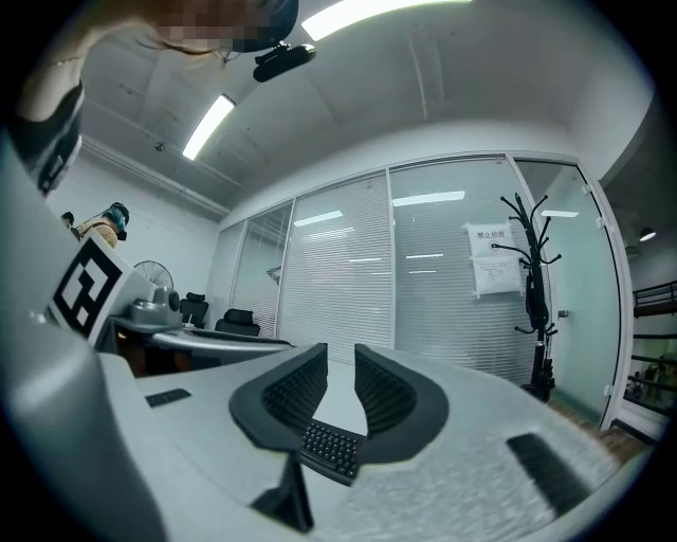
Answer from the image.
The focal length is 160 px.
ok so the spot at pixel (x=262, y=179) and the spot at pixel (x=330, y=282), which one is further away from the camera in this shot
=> In terms of distance to the camera, between the spot at pixel (x=262, y=179) and the spot at pixel (x=330, y=282) the larger belongs to the spot at pixel (x=262, y=179).
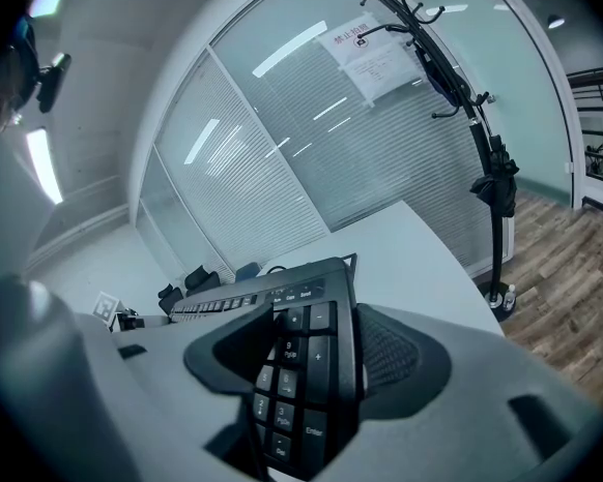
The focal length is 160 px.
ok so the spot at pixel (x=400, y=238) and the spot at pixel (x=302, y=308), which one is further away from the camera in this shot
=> In terms of distance to the camera, between the spot at pixel (x=400, y=238) and the spot at pixel (x=302, y=308) the larger belongs to the spot at pixel (x=400, y=238).
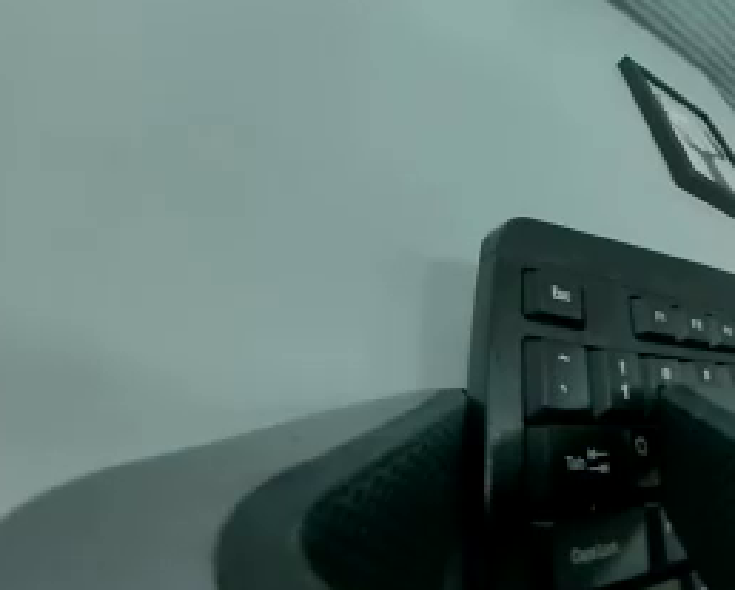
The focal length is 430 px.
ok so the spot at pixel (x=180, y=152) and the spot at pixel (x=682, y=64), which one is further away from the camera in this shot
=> In terms of distance to the camera, between the spot at pixel (x=180, y=152) and the spot at pixel (x=682, y=64) the larger belongs to the spot at pixel (x=682, y=64).
